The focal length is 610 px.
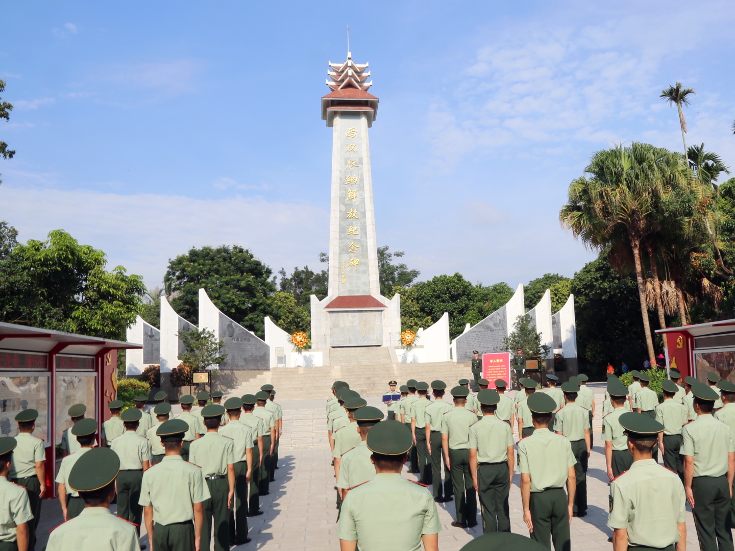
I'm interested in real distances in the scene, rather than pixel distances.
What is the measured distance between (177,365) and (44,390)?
46.2 feet

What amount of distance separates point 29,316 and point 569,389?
15278 millimetres

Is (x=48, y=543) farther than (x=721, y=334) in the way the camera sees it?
No

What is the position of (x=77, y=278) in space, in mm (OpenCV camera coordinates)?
(-8901, 87, 18793)

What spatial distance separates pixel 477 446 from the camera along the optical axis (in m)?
5.83

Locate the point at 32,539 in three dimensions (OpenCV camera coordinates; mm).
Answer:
(-3018, 2379, 5505)

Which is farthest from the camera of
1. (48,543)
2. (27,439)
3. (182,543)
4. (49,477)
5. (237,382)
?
(237,382)

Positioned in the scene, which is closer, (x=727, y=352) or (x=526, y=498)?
(x=526, y=498)

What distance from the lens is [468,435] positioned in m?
6.33

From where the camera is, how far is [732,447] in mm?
5125

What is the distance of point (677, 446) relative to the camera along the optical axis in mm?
7980

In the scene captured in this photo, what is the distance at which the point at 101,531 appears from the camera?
9.29ft

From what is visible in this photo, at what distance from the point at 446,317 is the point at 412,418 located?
19009mm

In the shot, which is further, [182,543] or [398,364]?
[398,364]

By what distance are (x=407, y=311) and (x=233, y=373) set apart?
69.2ft

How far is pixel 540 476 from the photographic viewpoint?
4741 mm

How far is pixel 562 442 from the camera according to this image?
483cm

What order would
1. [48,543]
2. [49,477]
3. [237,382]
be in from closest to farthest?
[48,543] → [49,477] → [237,382]

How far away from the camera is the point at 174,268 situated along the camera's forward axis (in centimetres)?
4093

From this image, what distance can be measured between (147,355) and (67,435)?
19926 millimetres

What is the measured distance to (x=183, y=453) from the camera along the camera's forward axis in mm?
8200

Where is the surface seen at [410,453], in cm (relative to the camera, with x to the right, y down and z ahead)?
(76, 317, 1094)

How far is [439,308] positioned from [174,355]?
75.1 feet
